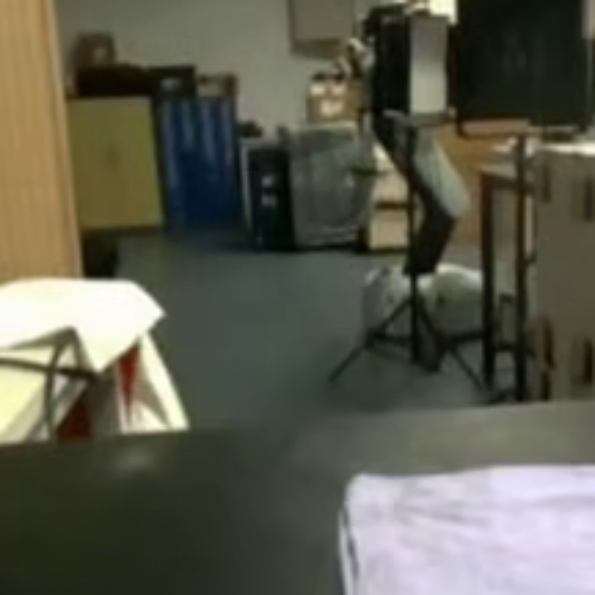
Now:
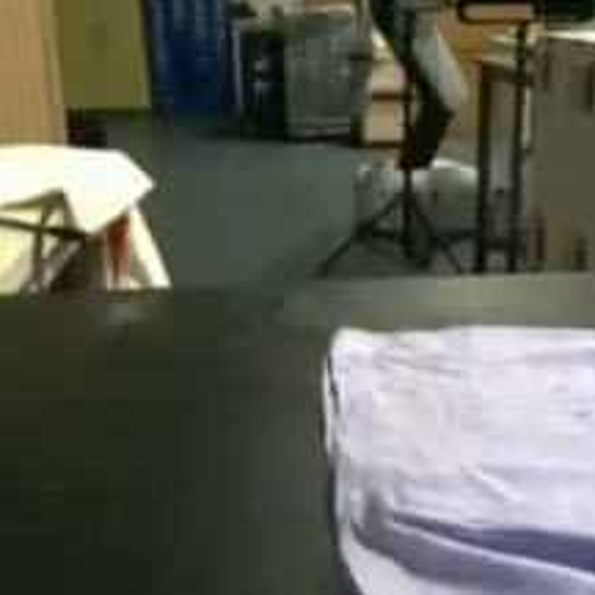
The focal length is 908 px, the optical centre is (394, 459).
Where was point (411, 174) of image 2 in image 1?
[417, 280]
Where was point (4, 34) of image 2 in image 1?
[21, 167]
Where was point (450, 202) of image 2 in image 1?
[456, 305]
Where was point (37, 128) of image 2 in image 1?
[51, 255]
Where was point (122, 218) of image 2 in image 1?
[133, 347]
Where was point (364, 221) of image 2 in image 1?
[373, 328]
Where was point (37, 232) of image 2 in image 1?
[48, 373]
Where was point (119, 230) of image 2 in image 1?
[131, 357]
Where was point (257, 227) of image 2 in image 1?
[268, 336]
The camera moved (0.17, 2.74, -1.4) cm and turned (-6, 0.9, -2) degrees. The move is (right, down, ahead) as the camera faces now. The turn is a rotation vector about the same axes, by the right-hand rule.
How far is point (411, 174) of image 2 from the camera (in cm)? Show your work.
In image 1: (417, 280)
Lens distortion: small
With the camera's turn undone = (417, 280) rotated by (6, -0.9, 2) degrees = (411, 180)
Parallax in y = 180 − 174 = 6 px, too small to triangulate
Estimated depth ≈ 356.3 cm
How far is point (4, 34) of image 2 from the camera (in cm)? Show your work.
In image 1: (21, 167)
Lens distortion: small
With the camera's turn undone = (21, 167) rotated by (6, -0.9, 2) degrees = (1, 42)
Parallax in y = 42 − 34 = 8 px, too small to triangulate
Estimated depth ≈ 201.4 cm
